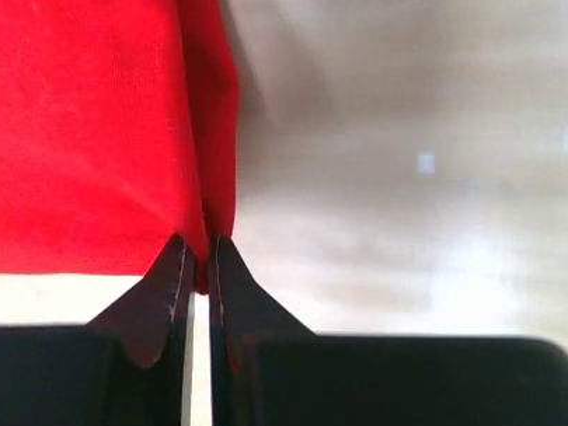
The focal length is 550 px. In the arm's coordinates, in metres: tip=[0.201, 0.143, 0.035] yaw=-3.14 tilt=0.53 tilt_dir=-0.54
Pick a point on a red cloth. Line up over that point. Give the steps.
Red cloth: pixel (0, 83)
Going straight down, the gripper lands at: (222, 218)
Gap right in the picture ≈ -0.083 m
Gap up in the picture ≈ 0.023 m
Picture right, in the arm's axes = (cos(yaw), sin(yaw)) = (cos(-3.14), sin(-3.14)) = (-1.000, -0.002)
Picture up, in the arm's axes = (-sin(yaw), cos(yaw)) = (0.002, -1.000)
Move = gap right × picture right + gap up × picture up = -0.083 × (-1.000, -0.002) + 0.023 × (0.002, -1.000) = (0.083, -0.023) m
New position = tip + move = (0.201, 0.143) + (0.083, -0.023) = (0.284, 0.120) m
Distance to move = √(0.083² + (-0.023)²) = 0.086 m
Already lined up (within 0.02 m)? 0.086 ≥ 0.02, so no
